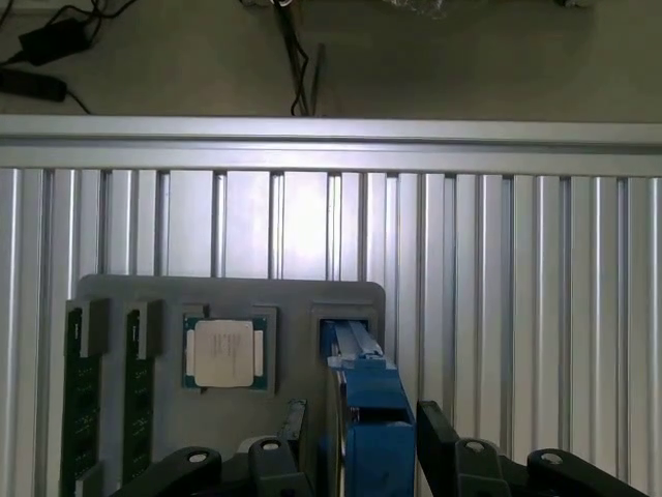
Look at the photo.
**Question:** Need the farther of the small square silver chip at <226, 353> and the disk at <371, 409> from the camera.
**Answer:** The small square silver chip is the farther one.

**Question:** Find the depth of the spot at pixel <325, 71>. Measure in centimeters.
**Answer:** Maybe 111.8 cm.

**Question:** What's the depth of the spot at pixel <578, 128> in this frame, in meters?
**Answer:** Looks like 0.278 m.

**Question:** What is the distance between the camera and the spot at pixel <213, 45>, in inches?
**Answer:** Its depth is about 44.4 in.

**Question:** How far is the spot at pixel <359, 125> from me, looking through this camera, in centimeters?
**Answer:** About 27.9 cm.

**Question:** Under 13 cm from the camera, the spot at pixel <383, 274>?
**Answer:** No.

